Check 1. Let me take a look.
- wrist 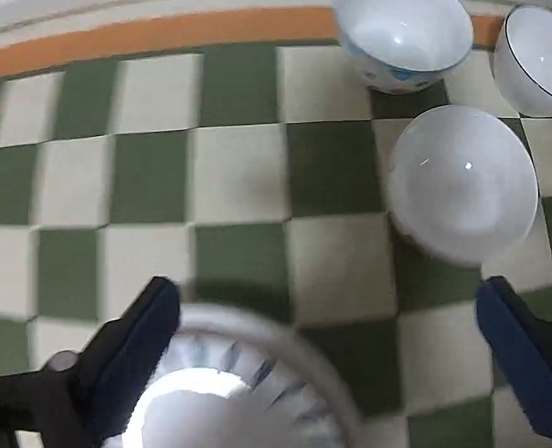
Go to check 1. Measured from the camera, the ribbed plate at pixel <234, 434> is 0.254 m away.
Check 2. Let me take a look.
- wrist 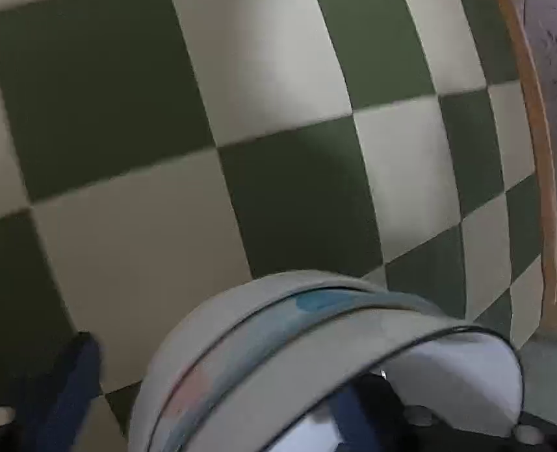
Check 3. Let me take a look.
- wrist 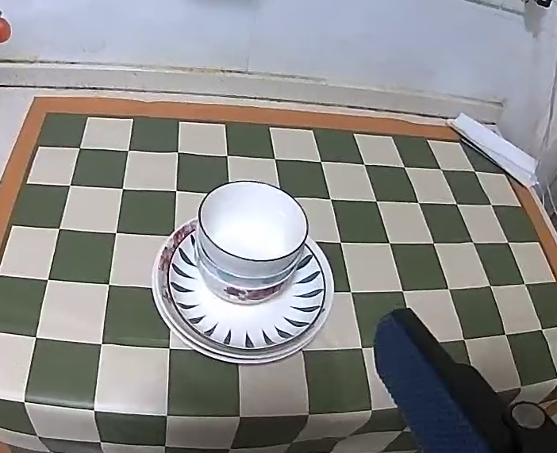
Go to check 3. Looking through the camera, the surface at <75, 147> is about 0.696 m away.
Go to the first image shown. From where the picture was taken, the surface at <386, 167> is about 0.311 m away.
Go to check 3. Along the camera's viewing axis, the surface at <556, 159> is 0.876 m out.
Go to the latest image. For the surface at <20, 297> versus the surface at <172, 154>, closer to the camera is the surface at <20, 297>.
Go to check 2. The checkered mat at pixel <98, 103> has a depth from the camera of 0.148 m.
